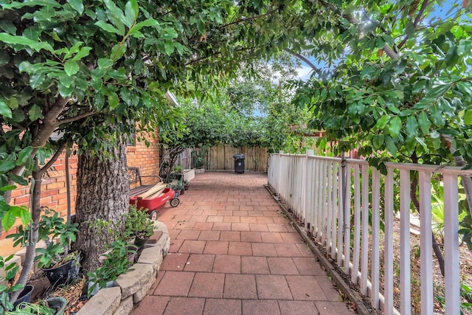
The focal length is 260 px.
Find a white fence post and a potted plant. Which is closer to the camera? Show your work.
White fence post: pixel (307, 187), depth ≈ 377.3 cm
Potted plant: pixel (54, 247), depth ≈ 163.8 cm
Compare the depths: 163.8 < 377.3
Closer: potted plant
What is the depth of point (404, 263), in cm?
184.4
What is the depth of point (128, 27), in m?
1.120
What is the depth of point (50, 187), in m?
3.094
